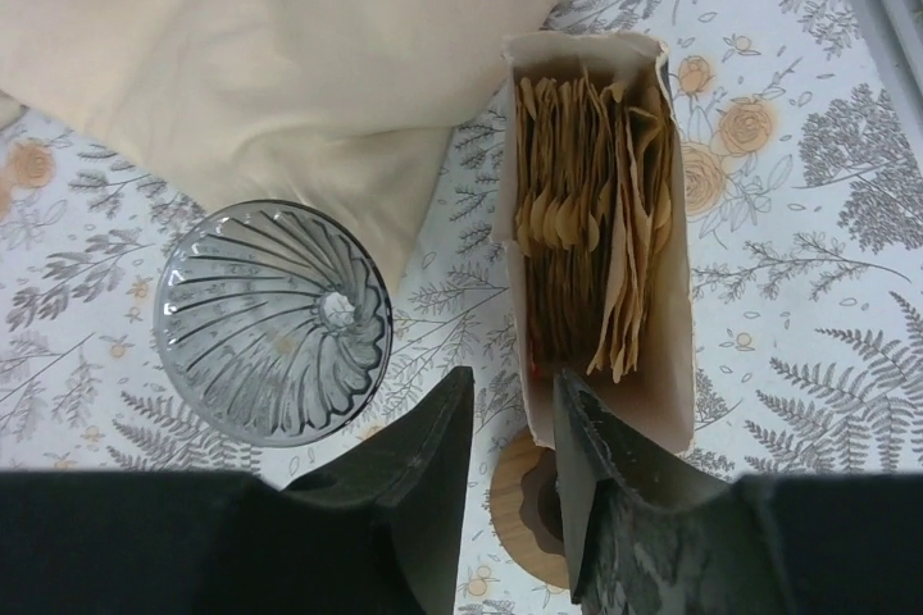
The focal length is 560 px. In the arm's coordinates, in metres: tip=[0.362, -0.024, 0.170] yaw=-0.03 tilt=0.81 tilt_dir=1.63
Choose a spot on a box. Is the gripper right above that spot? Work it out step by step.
Box: pixel (651, 397)
Going straight down, the gripper lands at: (529, 349)
Offset right in the image ~ 0.046 m
Offset up in the image ~ -0.017 m
Image right, in the arm's axes = (cos(yaw), sin(yaw)) = (cos(-0.03), sin(-0.03)) = (1.000, -0.030)
Image up, in the arm's axes = (-sin(yaw), cos(yaw)) = (0.030, 1.000)
Move = offset right * image right + offset up * image up = 0.046 * (1.000, -0.030) + (-0.017) * (0.030, 1.000) = (0.045, -0.018) m
New position = tip + move = (0.362, -0.024) + (0.045, -0.018) = (0.407, -0.042) m
Length of the move = sqrt(0.045**2 + (-0.018)**2) = 0.048 m
Lined up (within 0.02 m)? 0.048 >= 0.02, so no
